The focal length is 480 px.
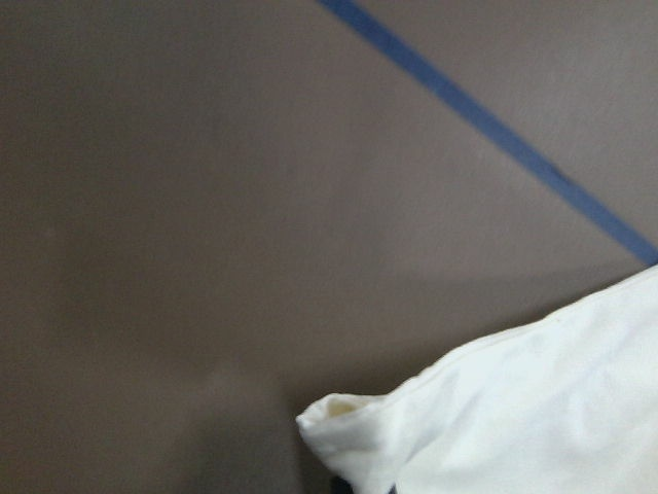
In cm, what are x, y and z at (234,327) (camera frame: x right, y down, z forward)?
(-3.8, 3.1, 19.3)

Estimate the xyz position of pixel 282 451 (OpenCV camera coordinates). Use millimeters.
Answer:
(-18, 78, 185)

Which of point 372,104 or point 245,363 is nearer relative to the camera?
point 245,363

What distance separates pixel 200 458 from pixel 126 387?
3.8 cm

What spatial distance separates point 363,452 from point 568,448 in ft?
0.318

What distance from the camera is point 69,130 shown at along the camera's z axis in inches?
7.84

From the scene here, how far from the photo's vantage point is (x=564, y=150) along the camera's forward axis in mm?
254

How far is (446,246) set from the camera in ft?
0.736

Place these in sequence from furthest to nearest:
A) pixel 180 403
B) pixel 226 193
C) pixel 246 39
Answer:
pixel 246 39, pixel 226 193, pixel 180 403

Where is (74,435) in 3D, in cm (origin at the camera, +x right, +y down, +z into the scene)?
(-9.1, 6.7, 17.1)

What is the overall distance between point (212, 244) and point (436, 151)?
11.7cm

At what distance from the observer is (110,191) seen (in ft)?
0.645

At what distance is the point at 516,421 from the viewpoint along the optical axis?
0.207m

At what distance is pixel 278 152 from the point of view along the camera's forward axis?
21.7 centimetres

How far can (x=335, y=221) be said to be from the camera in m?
0.215

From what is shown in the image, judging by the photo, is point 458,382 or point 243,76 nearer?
point 458,382

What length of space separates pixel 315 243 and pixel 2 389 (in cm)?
12.9

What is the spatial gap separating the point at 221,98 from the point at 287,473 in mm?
162

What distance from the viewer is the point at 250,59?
22.6cm

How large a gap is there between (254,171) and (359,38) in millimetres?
92

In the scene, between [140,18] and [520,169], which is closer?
[140,18]

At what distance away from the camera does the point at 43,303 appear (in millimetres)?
180

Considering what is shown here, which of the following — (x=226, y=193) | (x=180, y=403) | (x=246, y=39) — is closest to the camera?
(x=180, y=403)
